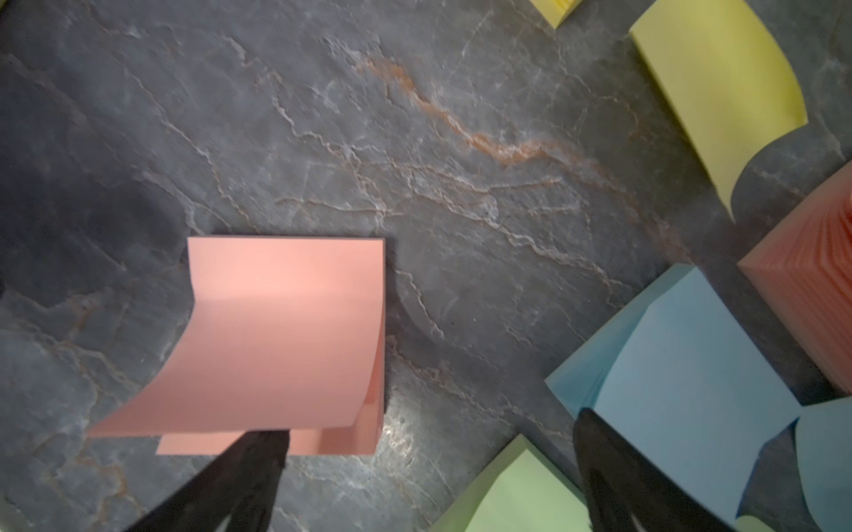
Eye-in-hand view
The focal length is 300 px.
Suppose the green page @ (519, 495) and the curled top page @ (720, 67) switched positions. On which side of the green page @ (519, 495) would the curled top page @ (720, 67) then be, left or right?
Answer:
left
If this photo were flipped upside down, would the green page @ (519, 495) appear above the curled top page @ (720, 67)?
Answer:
yes
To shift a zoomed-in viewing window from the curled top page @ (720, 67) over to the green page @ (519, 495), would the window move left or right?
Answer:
left
